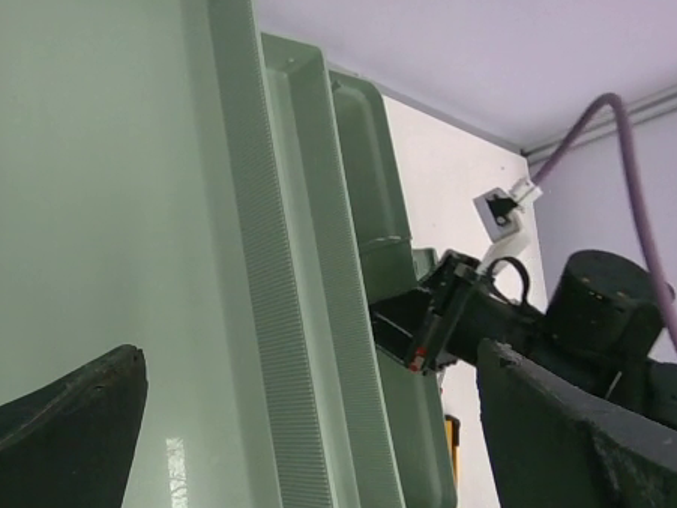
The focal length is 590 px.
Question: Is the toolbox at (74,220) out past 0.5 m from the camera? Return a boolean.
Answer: false

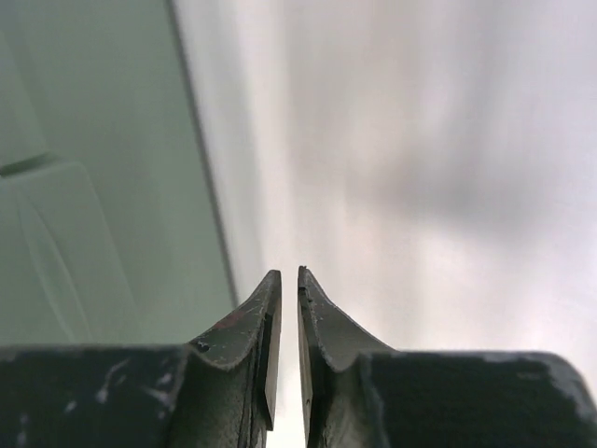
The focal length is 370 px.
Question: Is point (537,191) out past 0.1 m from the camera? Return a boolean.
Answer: true

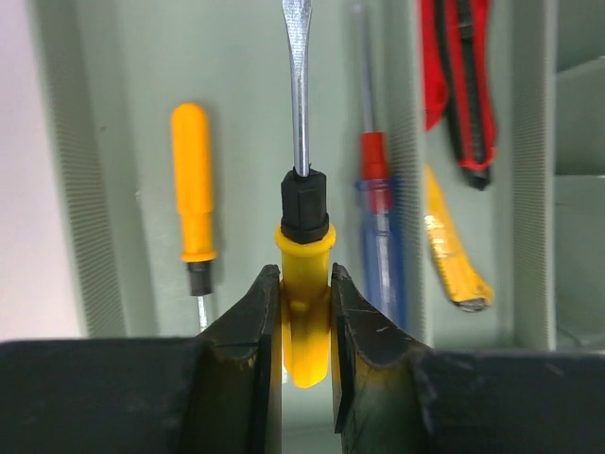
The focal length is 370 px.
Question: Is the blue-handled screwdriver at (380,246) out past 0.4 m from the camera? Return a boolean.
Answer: false

